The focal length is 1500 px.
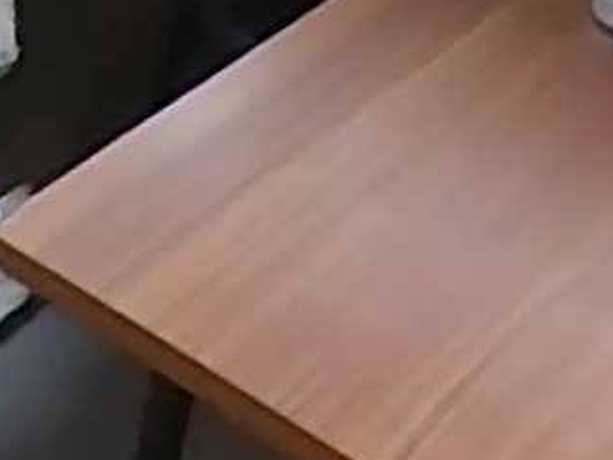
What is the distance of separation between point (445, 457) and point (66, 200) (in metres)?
0.362

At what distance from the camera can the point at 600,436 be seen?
3.242 feet

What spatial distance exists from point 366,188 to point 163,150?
17.1 cm

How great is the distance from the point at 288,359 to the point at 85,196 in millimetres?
234

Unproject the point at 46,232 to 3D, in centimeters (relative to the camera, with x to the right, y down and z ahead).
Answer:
(-19.4, 0.2, 111.7)

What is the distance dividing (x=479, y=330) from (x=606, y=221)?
166 mm

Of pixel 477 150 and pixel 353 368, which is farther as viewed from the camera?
pixel 477 150

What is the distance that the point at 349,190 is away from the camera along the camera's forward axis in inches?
46.85

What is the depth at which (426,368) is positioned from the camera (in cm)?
103.5

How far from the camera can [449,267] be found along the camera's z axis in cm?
111.5

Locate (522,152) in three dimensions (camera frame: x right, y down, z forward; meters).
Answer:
(0.177, -0.064, 1.236)

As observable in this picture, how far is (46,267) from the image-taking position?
42.14 inches

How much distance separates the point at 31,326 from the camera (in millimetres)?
2116

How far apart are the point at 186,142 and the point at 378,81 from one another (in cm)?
19.2

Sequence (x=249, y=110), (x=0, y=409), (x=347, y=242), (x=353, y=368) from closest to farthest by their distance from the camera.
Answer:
(x=353, y=368) → (x=347, y=242) → (x=249, y=110) → (x=0, y=409)

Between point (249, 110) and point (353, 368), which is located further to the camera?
point (249, 110)

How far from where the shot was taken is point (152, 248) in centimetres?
113.4

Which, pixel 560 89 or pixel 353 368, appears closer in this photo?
pixel 353 368

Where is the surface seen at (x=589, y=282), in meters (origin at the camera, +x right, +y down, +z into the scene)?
(0.204, 0.038, 1.100)

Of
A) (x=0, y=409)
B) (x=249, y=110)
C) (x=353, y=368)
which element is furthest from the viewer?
(x=0, y=409)

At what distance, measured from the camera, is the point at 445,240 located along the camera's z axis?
3.740 ft

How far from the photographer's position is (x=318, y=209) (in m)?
1.175

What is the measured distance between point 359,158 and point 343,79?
0.121 m
